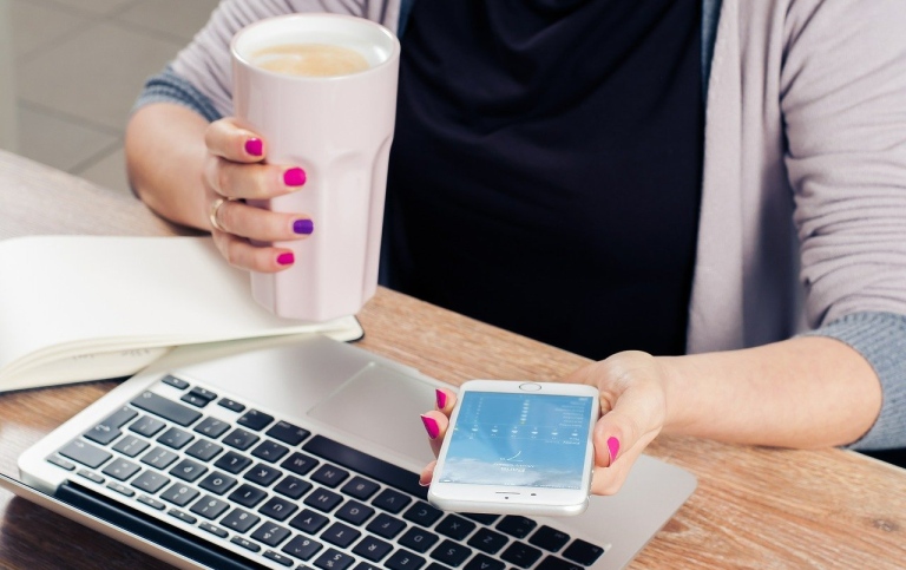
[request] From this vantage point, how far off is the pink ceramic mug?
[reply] Depth: 34.3 in.
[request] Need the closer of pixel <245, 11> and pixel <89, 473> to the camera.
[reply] It's pixel <89, 473>.
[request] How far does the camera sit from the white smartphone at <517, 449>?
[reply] Its depth is about 32.0 in.
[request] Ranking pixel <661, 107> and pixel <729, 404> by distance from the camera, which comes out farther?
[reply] Pixel <661, 107> is the more distant one.
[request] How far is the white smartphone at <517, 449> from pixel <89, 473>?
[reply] My estimate is 8.1 in.
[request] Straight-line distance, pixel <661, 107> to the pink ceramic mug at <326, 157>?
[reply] I'd say 13.1 in.
